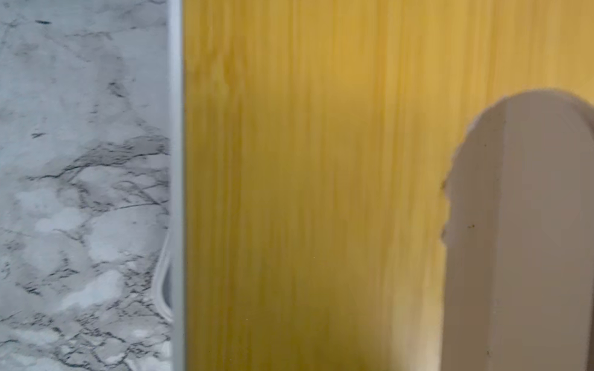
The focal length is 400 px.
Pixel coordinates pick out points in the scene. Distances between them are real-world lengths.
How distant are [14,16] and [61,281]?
165mm

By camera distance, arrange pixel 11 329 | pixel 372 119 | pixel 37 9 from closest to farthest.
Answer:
pixel 372 119 < pixel 11 329 < pixel 37 9

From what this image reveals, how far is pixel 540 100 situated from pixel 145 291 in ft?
0.856

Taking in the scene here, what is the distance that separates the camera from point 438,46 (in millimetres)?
70

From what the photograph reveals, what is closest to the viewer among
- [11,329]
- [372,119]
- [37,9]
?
[372,119]

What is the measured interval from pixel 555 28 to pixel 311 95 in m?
0.046

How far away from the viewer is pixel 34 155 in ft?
0.876

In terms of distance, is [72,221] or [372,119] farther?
[72,221]

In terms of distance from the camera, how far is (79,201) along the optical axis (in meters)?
0.271

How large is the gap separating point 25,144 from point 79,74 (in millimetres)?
55

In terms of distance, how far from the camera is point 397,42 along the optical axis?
0.068 m

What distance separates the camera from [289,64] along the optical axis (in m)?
0.064

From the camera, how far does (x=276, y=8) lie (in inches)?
2.54

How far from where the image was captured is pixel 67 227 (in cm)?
26.7

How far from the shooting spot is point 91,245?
0.269 m

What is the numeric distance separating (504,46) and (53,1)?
0.989 feet

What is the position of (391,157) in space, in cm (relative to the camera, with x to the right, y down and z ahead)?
(1.6, -0.4, 6.9)

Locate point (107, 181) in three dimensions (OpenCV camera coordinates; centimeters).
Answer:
(-12.9, -0.2, 27.7)

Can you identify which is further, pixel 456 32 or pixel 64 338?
pixel 64 338

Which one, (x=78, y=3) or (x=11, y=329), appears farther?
(x=78, y=3)

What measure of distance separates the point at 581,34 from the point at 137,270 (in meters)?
0.270

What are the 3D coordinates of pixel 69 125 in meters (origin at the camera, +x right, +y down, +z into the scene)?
(-0.153, -0.037, 0.275)

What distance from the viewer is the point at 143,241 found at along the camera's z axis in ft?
0.912
